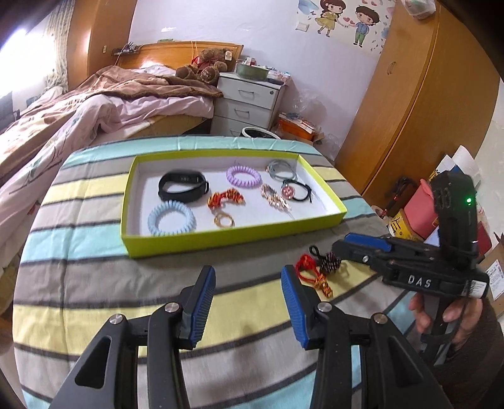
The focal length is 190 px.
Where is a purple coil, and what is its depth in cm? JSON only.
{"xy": [235, 169], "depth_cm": 30.0}
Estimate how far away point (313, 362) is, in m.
0.136
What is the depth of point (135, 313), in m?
0.133
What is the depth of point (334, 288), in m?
0.198
